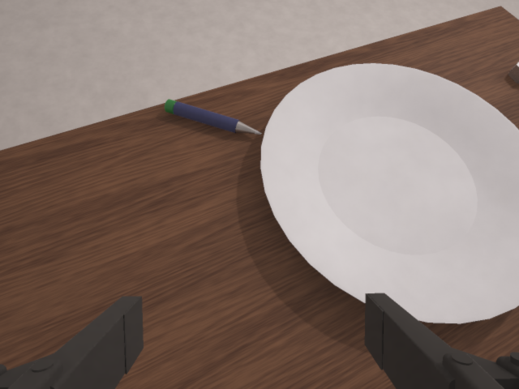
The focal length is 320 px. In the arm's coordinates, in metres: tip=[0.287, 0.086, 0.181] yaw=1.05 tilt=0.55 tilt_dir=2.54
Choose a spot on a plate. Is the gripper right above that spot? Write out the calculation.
Plate: at (399, 189)
Going straight down, the gripper lands at: (247, 337)
Offset right in the image ~ 0.134 m
Offset up in the image ~ 0.120 m
Image right, in the arm's axes = (cos(yaw), sin(yaw)) = (cos(1.05), sin(1.05)) = (0.498, 0.867)
Image up, in the arm's axes = (-sin(yaw), cos(yaw)) = (-0.867, 0.498)
Move = offset right * image right + offset up * image up = 0.134 * (0.498, 0.867) + 0.120 * (-0.867, 0.498) = (-0.037, 0.176) m
Target = tip + move = (0.287, 0.086) + (-0.037, 0.176) = (0.250, 0.262) m
Length of the move = sqrt((-0.037)**2 + 0.176**2) = 0.180 m
Lined up (within 0.02 m)? 0.180 >= 0.02, so no
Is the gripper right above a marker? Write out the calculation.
Marker: at (208, 117)
Going straight down, the gripper lands at: (247, 337)
Offset right in the image ~ -0.039 m
Offset up in the image ~ 0.188 m
Image right, in the arm's axes = (cos(yaw), sin(yaw)) = (cos(1.05), sin(1.05)) = (0.498, 0.867)
Image up, in the arm's axes = (-sin(yaw), cos(yaw)) = (-0.867, 0.498)
Move = offset right * image right + offset up * image up = -0.039 * (0.498, 0.867) + 0.188 * (-0.867, 0.498) = (-0.182, 0.060) m
Target = tip + move = (0.287, 0.086) + (-0.182, 0.060) = (0.105, 0.146) m
Length of the move = sqrt((-0.182)**2 + 0.060**2) = 0.192 m
Lined up (within 0.02 m)? 0.192 >= 0.02, so no
